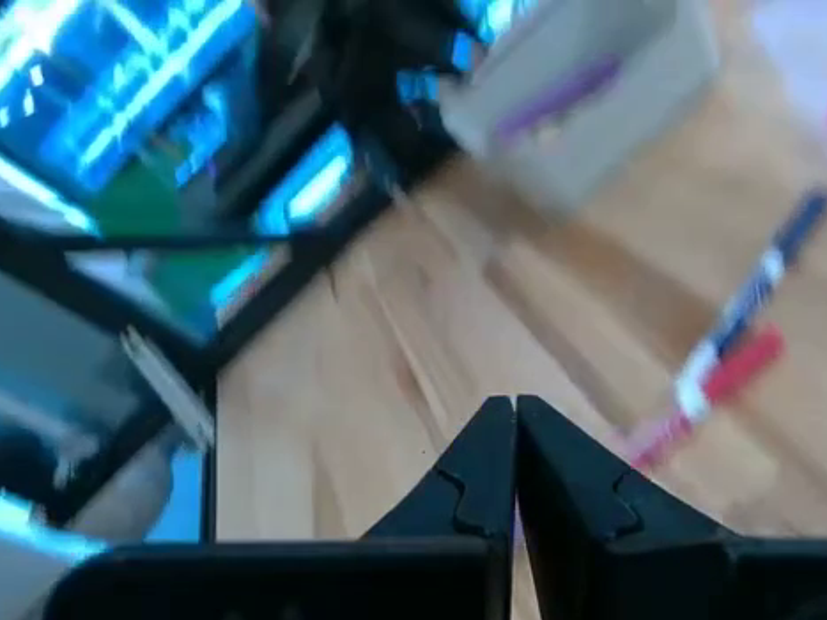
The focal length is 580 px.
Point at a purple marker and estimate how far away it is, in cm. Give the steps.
Position in the image: (565, 94)
Endpoints: (497, 136), (620, 59)
Span in the image = sqrt((620 - 497)^2 + (136 - 59)^2) = 145 px
Real span: about 12.7 cm
Depth = focal length * real span / span in the image = 580 * 12.7 / 145 = 50.8 cm
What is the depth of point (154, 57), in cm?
303.8
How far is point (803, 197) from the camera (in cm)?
31.9
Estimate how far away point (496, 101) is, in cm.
51.2
